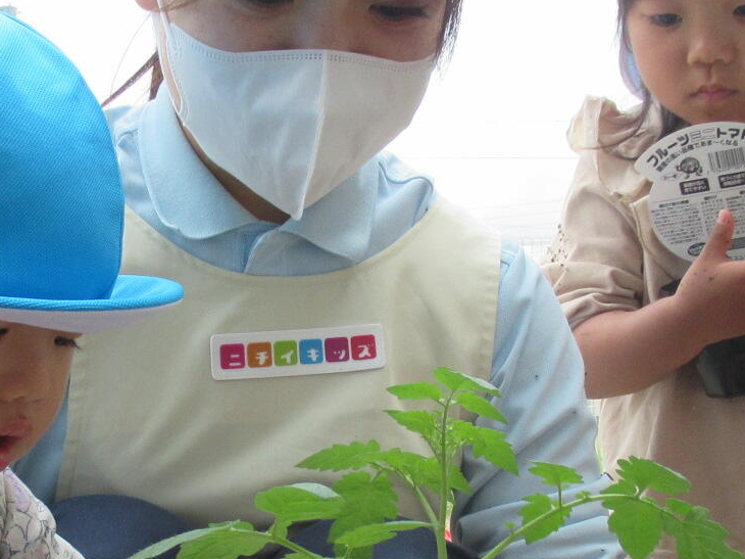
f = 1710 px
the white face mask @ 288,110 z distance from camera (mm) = 950
